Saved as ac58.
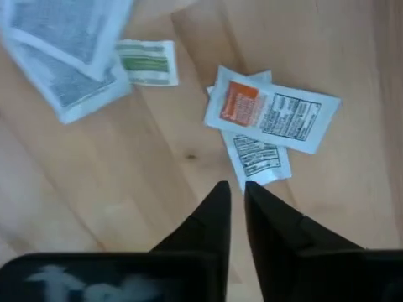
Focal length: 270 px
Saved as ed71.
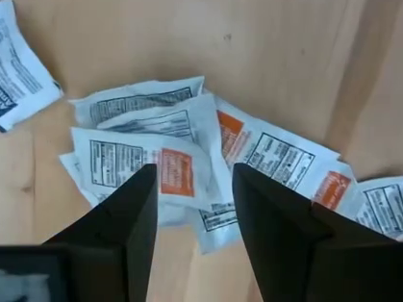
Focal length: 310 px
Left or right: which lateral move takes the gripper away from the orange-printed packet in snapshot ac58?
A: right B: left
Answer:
B
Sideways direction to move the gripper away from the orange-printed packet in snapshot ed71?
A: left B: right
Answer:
B
